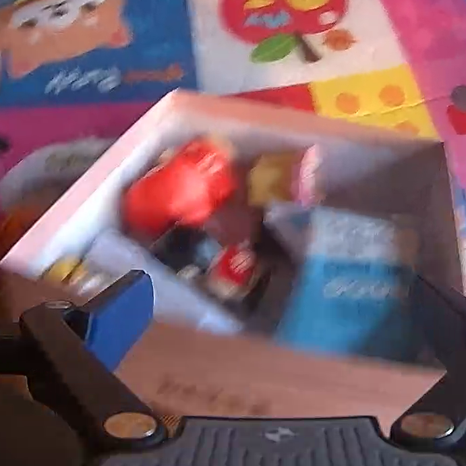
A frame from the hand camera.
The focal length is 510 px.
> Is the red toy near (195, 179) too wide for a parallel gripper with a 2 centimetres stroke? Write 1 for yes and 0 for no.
1
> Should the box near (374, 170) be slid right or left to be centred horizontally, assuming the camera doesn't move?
Left
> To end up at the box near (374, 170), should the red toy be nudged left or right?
Right
